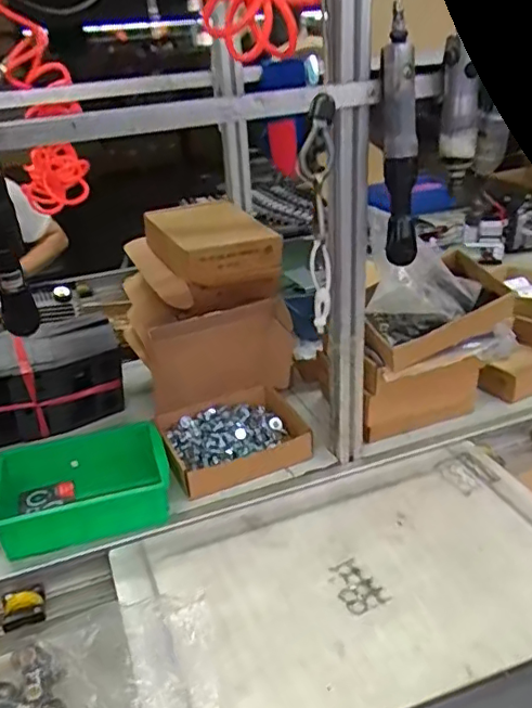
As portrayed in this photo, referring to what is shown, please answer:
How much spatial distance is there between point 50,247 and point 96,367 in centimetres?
91.5

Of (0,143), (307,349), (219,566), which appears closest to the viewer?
(0,143)

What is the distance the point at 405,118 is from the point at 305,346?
23.31 inches

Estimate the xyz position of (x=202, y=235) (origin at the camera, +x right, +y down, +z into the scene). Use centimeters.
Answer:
(-10.5, -19.3, 98.9)

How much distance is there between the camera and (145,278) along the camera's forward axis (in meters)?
1.051

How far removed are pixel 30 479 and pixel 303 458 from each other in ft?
1.408

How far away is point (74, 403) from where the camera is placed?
41.55 inches

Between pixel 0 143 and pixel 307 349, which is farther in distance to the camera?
pixel 307 349

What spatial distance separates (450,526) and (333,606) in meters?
0.216

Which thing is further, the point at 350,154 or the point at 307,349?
the point at 307,349

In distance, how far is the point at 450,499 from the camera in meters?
0.889

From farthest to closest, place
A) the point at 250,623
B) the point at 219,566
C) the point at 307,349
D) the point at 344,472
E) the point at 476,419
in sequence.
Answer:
the point at 307,349 → the point at 476,419 → the point at 344,472 → the point at 219,566 → the point at 250,623

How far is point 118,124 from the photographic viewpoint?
0.613m

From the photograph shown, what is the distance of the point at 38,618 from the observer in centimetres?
77.6

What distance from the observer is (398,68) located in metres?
0.702

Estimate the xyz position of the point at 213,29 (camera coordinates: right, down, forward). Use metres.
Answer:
(-0.054, -0.334, 0.629)

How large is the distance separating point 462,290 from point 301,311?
429 millimetres

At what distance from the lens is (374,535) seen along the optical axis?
0.820 metres

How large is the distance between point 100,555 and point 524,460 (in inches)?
27.83

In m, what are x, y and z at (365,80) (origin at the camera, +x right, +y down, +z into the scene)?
(0.121, -0.331, 0.741)

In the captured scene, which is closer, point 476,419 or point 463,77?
point 463,77

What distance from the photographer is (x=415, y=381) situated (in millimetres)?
931

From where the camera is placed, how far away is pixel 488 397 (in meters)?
1.096
